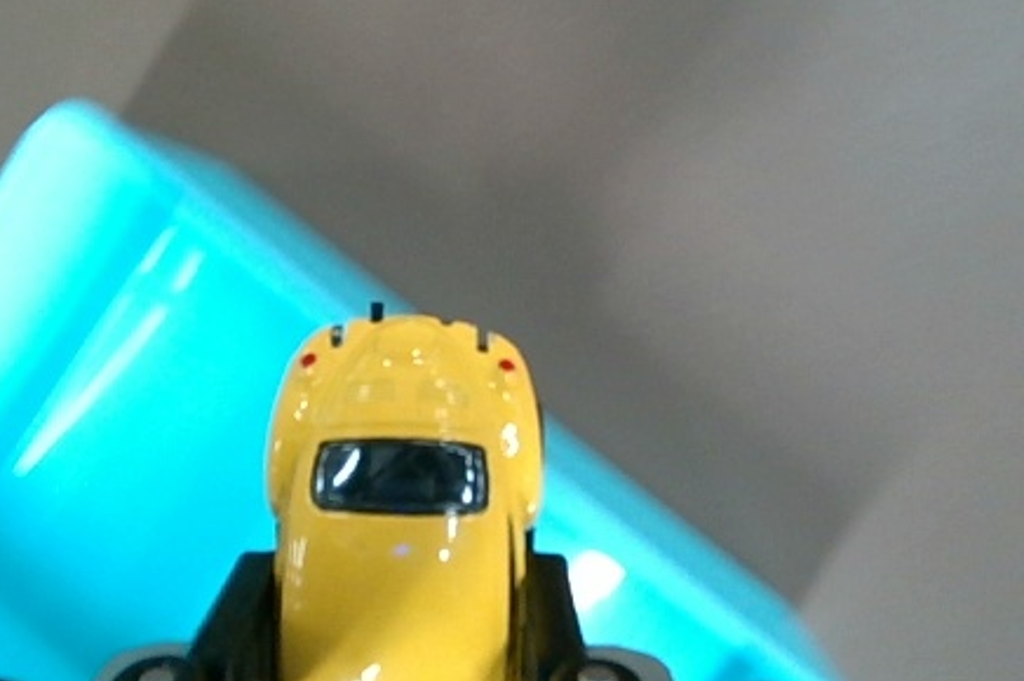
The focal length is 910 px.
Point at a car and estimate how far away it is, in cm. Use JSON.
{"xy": [405, 442], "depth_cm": 14.0}
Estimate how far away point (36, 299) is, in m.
0.341
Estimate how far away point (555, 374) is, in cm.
36.1
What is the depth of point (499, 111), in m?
0.358
